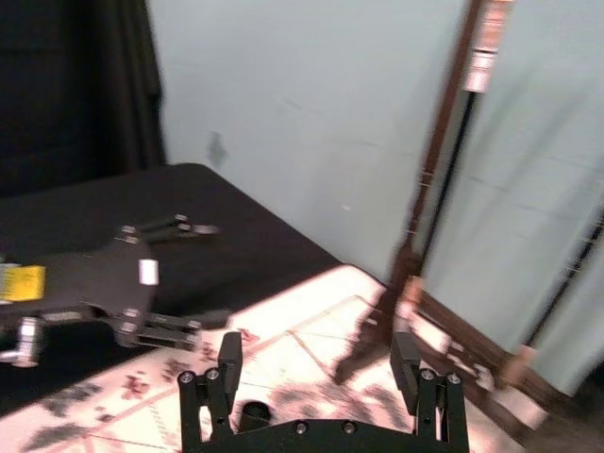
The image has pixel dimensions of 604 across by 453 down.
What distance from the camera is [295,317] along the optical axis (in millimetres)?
411

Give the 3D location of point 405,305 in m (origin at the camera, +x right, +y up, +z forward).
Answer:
(0.083, -0.062, 0.292)

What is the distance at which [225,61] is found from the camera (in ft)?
1.933

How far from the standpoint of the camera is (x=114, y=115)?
2.536ft

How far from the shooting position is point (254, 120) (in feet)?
1.890

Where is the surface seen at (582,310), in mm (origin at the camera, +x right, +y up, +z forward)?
(235, -70, 306)

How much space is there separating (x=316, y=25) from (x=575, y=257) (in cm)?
37.0

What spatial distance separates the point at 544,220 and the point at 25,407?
1.515ft

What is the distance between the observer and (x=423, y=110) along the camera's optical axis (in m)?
0.364

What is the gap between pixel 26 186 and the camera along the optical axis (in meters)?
0.782

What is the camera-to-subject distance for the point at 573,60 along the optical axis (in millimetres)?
266

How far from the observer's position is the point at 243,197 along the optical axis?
0.638m

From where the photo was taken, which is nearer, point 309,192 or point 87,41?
point 309,192

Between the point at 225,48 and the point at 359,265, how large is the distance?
1.292ft

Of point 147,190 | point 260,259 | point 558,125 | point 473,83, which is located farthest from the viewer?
point 147,190

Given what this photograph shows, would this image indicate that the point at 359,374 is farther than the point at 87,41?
No

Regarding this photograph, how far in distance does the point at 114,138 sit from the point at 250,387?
0.677 m

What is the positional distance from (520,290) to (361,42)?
0.967 ft

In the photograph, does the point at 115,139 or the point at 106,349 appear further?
the point at 115,139

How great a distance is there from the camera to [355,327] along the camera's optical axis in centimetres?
40.2

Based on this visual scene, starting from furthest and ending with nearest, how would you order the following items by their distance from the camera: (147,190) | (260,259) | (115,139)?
(115,139) > (147,190) > (260,259)

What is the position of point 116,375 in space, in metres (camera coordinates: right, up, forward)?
(-0.168, -0.136, 0.337)

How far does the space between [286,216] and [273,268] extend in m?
0.125
